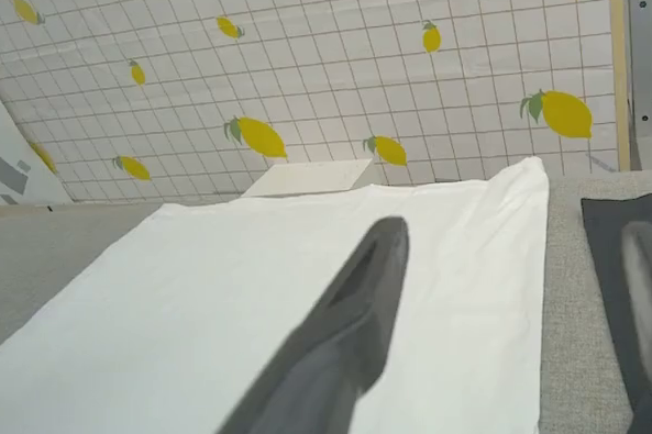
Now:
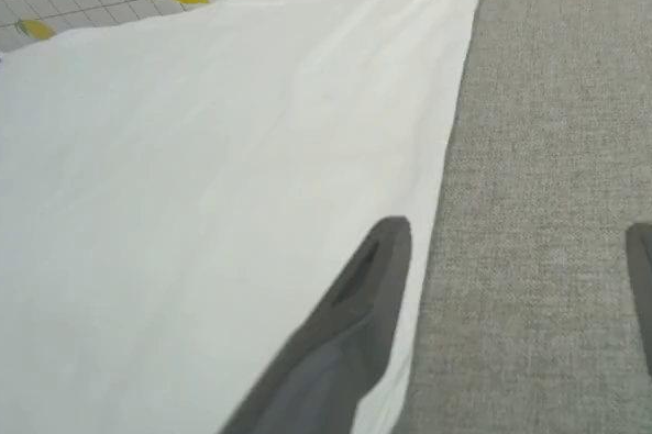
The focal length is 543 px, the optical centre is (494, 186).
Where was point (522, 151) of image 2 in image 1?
[585, 313]
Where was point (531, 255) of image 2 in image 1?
[594, 373]
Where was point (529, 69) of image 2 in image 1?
[584, 262]
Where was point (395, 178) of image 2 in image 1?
[511, 327]
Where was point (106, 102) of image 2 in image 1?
[301, 259]
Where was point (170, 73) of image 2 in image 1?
[343, 242]
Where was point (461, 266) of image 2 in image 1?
[556, 377]
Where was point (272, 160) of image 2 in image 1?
[433, 309]
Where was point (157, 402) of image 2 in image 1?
out of view
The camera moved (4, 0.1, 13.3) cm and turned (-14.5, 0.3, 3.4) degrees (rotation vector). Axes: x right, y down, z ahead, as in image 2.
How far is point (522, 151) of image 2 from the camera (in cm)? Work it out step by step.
Same point in image 1: (585, 313)
Lens distortion: small
Corrected for the turn = (585, 313) rotated by (14.5, -0.3, -3.4) degrees = (583, 168)
Disparity in x = 583 - 522 = 61 px
Pixels from centre = 583 - 494 = 89 px
Depth = (focal length * move right - pixels from centre * move ahead) / disparity = (543 * 4 - 89 * 13.3) / 61 = (2172 - 1183.7) / 61 = 988.3 / 61 = 16.2 cm
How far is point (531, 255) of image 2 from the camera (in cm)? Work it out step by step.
Same point in image 1: (594, 373)
Lens distortion: small
Corrected for the turn = (594, 373) rotated by (14.5, -0.3, -3.4) degrees = (592, 223)
Disparity in x = 592 - 531 = 61 px
Pixels from centre = 592 - 494 = 98 px
Depth = (focal length * move right - pixels from centre * move ahead) / disparity = (543 * 4 - 98 * 13.3) / 61 = (2172 - 1303.4) / 61 = 868.6 / 61 = 14.2 cm
